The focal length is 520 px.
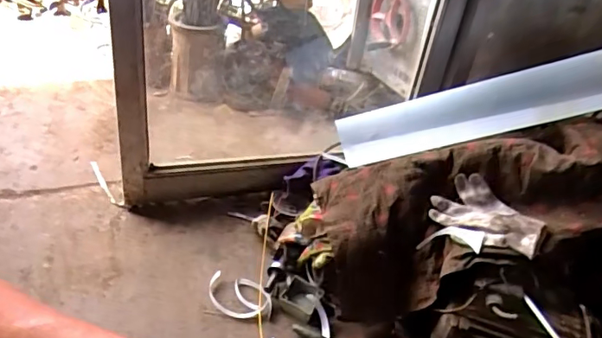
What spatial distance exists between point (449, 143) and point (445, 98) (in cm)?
12.0

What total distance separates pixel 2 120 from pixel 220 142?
0.653 m

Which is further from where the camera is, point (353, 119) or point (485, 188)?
point (353, 119)

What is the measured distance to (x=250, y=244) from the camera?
1197 mm

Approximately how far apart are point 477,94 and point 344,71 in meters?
0.693

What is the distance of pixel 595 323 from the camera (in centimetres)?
93.9

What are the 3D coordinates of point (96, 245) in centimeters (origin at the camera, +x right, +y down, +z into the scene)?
(-45.7, 17.0, 114.2)

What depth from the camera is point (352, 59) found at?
68.69 inches

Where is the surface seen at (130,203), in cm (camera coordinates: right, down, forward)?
(-41.4, 8.3, 123.7)

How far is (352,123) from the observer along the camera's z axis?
115.9cm

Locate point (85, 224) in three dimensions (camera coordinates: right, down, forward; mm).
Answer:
(-499, 128, 1177)

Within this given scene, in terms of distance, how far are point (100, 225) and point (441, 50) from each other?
90.1cm

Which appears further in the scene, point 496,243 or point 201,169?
point 201,169

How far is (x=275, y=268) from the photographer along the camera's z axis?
1.110 m

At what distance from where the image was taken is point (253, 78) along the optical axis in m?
1.123

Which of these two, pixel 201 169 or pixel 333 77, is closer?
pixel 201 169

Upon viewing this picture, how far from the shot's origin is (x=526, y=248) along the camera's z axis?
36.60 inches

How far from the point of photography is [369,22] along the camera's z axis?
1484 millimetres

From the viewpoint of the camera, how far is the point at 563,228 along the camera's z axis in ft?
3.110

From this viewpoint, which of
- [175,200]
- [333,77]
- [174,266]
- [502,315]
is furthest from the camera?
[333,77]

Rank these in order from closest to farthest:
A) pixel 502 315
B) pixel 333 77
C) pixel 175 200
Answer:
pixel 502 315
pixel 175 200
pixel 333 77

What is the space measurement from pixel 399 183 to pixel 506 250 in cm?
21.7

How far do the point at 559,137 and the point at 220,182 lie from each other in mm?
743
